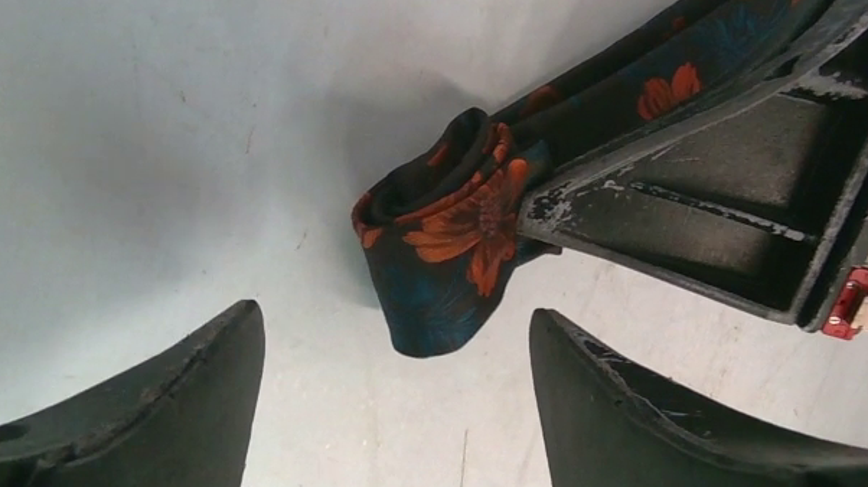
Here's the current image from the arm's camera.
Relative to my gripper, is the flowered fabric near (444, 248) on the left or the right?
right
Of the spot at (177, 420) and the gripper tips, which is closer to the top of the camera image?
the gripper tips
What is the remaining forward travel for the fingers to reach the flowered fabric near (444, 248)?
approximately 2 cm
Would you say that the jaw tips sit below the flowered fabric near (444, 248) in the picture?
yes
